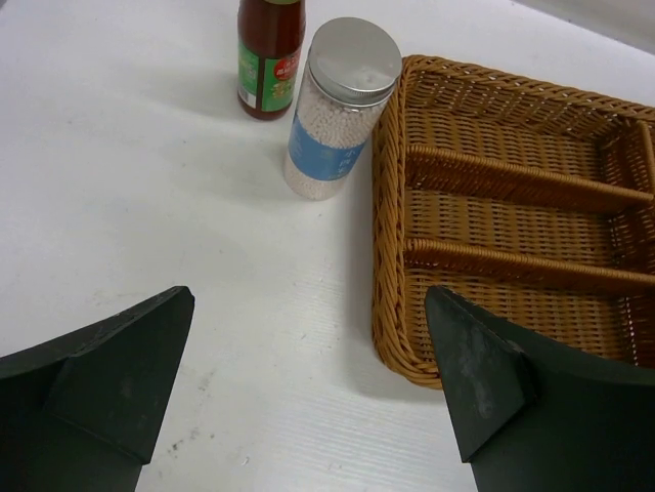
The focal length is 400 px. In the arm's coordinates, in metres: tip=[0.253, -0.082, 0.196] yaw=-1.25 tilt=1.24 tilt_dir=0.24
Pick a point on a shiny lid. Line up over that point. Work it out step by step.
Shiny lid: pixel (353, 58)
Going straight down, the gripper lands at: (262, 349)
Gap right in the picture ≈ 0.033 m
Gap up in the picture ≈ 0.157 m
Picture right, in the arm's axes = (cos(yaw), sin(yaw)) = (cos(-1.25), sin(-1.25)) = (0.315, -0.949)
Picture up, in the arm's axes = (-sin(yaw), cos(yaw)) = (0.949, 0.315)
Move = gap right * picture right + gap up * picture up = 0.033 * (0.315, -0.949) + 0.157 * (0.949, 0.315) = (0.159, 0.018) m
Goal = tip + move = (0.253, -0.082) + (0.159, 0.018) = (0.412, -0.064) m
Length of the move = sqrt(0.159^2 + 0.018^2) = 0.160 m
Lined up before the move (within 0.02 m)? 0.160 >= 0.02, so no
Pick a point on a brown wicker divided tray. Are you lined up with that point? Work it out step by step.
Brown wicker divided tray: pixel (515, 181)
Going straight down, the gripper lands at: (262, 349)
Gap right in the picture ≈ 0.219 m
Gap up in the picture ≈ 0.149 m
Picture right, in the arm's axes = (cos(yaw), sin(yaw)) = (cos(-1.25), sin(-1.25)) = (0.315, -0.949)
Picture up, in the arm's axes = (-sin(yaw), cos(yaw)) = (0.949, 0.315)
Move = gap right * picture right + gap up * picture up = 0.219 * (0.315, -0.949) + 0.149 * (0.949, 0.315) = (0.210, -0.161) m
Goal = tip + move = (0.253, -0.082) + (0.210, -0.161) = (0.463, -0.243) m
Length of the move = sqrt(0.210^2 + (-0.161)^2) = 0.265 m
Lined up (within 0.02 m)? 0.265 >= 0.02, so no
